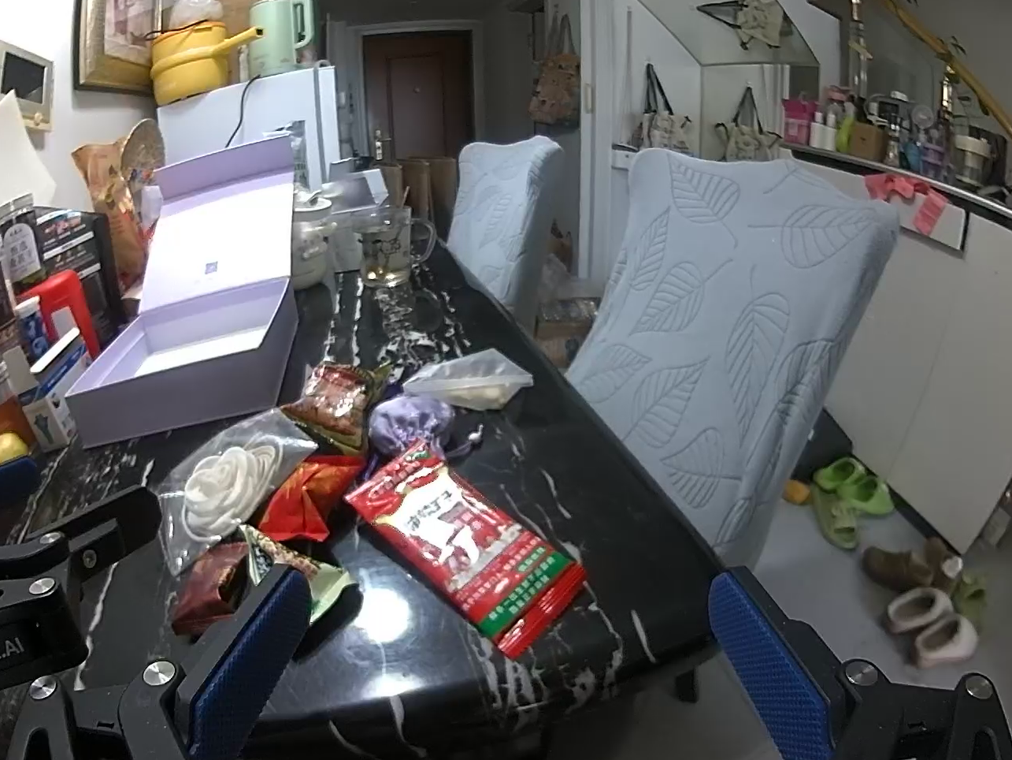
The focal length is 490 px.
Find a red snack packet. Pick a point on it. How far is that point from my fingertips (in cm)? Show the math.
Where the fingertips would meet: pixel (514, 558), depth ≈ 12.9 cm
Red snack packet: pixel (505, 578), depth ≈ 22.6 cm
Ahead = object depth - fingertip depth = 22.6 - 12.9 = 9.7 cm
Right of the fingertips ≈ -0.4 cm
Down from the fingertips ≈ 3.7 cm
Distance = √(ahead² + right² + down²) = √(9.7² + (-0.4)² + 3.7²) = 10.4 cm
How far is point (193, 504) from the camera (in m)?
0.260
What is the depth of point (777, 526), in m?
1.241
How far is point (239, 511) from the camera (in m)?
0.261
